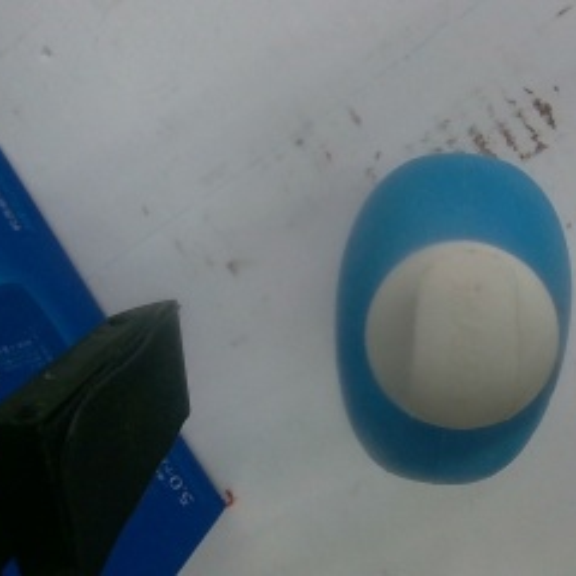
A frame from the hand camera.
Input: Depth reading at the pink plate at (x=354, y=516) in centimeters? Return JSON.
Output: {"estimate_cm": null}
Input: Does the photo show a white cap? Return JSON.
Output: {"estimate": true}
